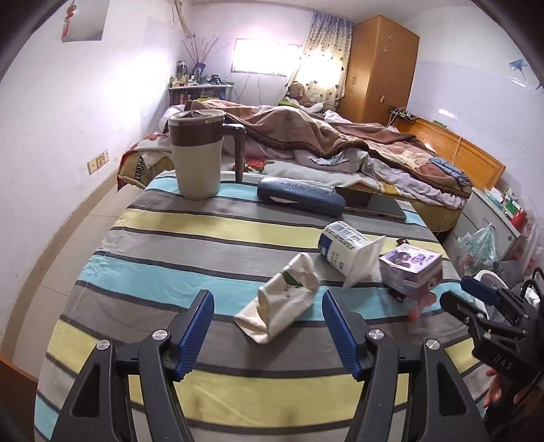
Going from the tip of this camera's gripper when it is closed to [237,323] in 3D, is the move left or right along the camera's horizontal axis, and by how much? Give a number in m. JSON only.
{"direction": "left", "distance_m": 0.029}

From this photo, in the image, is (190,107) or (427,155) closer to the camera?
(190,107)

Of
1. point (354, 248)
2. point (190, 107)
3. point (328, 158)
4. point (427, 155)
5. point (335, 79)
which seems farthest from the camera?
point (335, 79)

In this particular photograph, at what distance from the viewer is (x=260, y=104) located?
2335 millimetres

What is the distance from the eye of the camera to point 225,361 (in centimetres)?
14.9

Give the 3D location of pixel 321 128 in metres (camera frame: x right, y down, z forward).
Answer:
(0.252, -0.538, 0.904)

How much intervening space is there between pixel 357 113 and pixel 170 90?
7.058ft

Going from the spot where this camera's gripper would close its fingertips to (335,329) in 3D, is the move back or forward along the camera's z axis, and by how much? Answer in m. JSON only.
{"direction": "back", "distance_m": 0.042}

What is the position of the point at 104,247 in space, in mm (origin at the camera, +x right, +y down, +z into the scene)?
(-217, 12, 212)

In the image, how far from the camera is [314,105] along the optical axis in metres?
2.135

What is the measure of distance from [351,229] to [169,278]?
0.687 feet

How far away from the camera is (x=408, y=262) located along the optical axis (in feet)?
0.629

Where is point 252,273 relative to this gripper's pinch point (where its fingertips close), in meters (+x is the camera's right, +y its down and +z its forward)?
(-0.018, 0.003, 0.095)

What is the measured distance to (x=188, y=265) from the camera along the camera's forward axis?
0.218 m

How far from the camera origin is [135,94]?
118.7 centimetres

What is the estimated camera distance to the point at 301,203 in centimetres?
32.5

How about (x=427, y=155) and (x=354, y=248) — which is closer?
(x=354, y=248)

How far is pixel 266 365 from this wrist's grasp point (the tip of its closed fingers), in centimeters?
7.4

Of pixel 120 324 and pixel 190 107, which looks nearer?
pixel 120 324

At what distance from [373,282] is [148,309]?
0.257 m

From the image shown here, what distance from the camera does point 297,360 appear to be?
0.517 feet

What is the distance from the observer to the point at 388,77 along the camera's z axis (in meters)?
1.443

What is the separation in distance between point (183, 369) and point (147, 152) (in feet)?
2.596

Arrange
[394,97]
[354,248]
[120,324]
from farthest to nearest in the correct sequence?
[394,97] → [354,248] → [120,324]

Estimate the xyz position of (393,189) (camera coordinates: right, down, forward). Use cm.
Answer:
(54.4, -21.6, 78.9)

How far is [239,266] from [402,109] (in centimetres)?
236.0

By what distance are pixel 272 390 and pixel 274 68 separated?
2965 millimetres
